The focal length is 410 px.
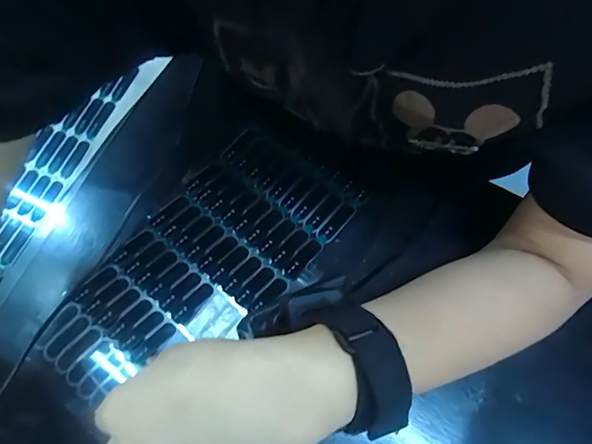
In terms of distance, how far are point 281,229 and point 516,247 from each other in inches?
6.28

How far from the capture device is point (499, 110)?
0.200 m

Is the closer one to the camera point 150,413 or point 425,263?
point 150,413

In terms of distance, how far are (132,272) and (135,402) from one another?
0.144 m

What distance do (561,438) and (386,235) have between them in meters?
0.179

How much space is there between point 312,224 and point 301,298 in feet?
0.396

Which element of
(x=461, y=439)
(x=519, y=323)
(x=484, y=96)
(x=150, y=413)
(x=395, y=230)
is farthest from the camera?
(x=395, y=230)

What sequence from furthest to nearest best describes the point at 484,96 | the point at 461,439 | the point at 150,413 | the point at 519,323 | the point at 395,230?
the point at 395,230 → the point at 461,439 → the point at 519,323 → the point at 484,96 → the point at 150,413

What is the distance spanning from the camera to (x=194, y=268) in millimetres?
315

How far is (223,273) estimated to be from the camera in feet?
1.002

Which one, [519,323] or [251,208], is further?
[251,208]

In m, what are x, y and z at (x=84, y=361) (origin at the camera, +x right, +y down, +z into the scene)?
(-0.155, 0.102, 0.284)

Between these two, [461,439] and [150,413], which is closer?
[150,413]

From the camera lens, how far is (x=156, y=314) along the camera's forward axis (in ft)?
0.977

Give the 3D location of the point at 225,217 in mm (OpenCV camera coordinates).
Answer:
(-56, -2, 321)

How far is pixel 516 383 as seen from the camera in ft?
0.922

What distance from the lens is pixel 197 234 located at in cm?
32.0

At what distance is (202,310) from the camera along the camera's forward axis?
0.991ft

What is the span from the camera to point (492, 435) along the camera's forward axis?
10.60 inches

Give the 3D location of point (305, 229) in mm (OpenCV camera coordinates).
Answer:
(7, 7, 325)

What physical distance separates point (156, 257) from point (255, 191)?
0.094 m

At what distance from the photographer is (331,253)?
1.040 feet

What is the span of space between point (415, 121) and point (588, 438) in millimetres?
242
